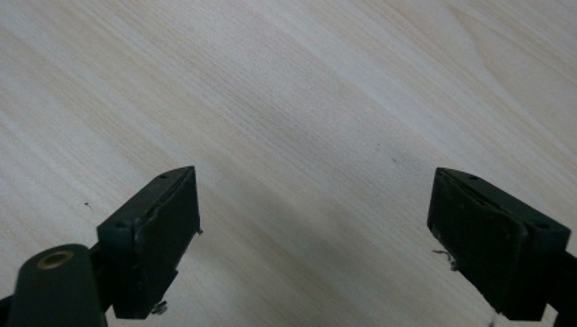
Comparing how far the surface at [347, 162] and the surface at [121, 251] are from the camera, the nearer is the surface at [121, 251].
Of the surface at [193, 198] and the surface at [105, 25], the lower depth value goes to the surface at [193, 198].
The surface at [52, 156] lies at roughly 5.1 in from the camera.
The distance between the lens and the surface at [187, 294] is 4.9 in.
